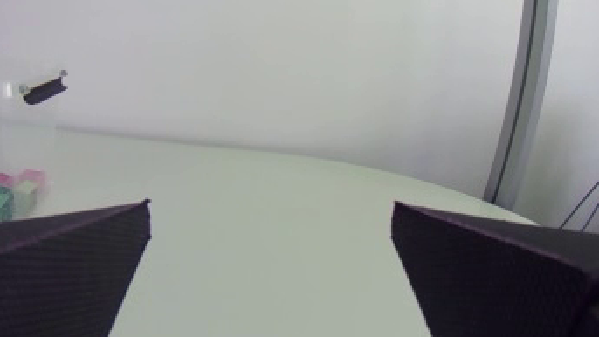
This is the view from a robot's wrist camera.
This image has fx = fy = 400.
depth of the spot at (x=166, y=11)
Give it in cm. 69.3 cm.
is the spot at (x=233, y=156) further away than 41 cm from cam Yes.
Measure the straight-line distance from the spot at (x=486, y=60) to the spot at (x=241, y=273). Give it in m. 0.761 m.
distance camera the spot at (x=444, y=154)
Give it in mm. 915 mm.
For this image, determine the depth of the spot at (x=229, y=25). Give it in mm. 726 mm.
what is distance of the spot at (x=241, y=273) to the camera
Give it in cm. 40.9 cm.
